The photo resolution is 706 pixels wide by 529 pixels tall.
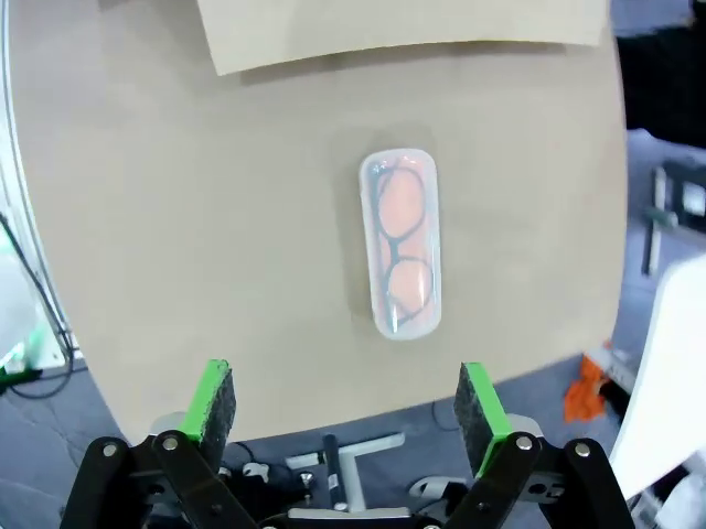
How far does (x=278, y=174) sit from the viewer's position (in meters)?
0.308

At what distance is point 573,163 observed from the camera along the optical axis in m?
0.347

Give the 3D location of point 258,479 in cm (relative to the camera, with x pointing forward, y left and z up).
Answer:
(142.8, 38.4, -84.0)

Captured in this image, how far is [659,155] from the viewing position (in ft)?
4.453

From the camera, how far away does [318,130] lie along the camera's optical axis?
30.2cm

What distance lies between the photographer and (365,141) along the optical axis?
0.311 metres

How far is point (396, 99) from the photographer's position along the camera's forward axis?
303 millimetres

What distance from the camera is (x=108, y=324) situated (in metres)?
0.323

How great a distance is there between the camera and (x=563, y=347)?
42.2cm

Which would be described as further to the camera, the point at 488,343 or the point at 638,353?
the point at 638,353

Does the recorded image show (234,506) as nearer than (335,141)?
Yes

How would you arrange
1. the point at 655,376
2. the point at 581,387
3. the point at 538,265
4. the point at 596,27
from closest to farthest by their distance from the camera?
the point at 596,27, the point at 538,265, the point at 655,376, the point at 581,387

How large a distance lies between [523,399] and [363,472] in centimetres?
79.0

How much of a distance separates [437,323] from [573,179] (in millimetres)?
202

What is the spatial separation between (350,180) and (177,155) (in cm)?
14.3

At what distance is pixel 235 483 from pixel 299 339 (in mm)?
1335

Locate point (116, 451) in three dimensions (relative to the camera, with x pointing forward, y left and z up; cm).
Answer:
(8.1, 6.0, -4.5)

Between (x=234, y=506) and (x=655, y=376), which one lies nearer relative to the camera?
(x=234, y=506)

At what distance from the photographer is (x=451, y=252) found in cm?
35.6

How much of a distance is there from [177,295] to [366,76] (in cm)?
24.5

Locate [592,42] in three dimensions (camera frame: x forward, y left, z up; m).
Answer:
(0.281, -0.225, 0.216)

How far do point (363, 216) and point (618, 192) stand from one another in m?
0.290

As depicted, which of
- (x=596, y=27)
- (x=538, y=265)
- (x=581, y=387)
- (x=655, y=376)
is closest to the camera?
(x=596, y=27)
